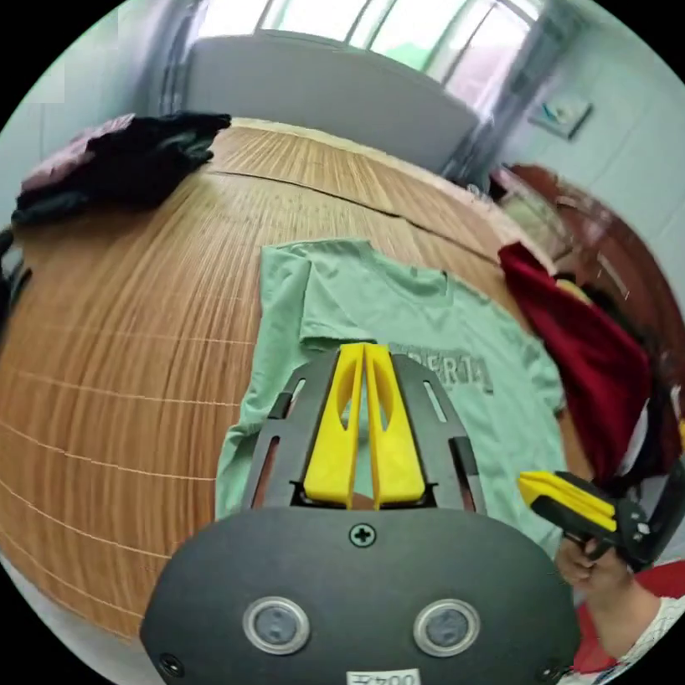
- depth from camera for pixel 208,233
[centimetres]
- 35.2 cm
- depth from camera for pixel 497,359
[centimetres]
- 40.5 cm
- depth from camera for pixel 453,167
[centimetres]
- 183.4 cm
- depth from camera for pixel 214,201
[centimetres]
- 40.4 cm
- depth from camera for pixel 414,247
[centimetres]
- 54.0 cm
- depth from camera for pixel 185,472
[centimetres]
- 18.2 cm
